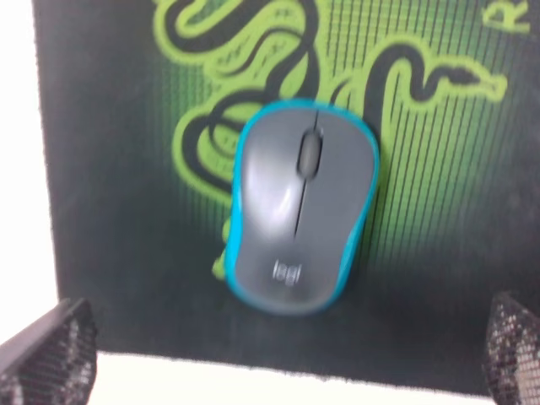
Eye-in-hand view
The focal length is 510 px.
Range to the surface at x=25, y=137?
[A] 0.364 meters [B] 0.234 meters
[B]
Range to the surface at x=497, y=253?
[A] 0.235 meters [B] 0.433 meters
[A]
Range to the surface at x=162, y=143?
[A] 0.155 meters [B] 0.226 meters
[B]
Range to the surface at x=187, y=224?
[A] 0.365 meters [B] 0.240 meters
[B]
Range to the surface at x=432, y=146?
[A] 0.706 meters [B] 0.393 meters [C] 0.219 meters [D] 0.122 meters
[C]
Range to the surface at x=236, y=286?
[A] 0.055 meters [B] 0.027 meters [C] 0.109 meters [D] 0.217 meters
[D]
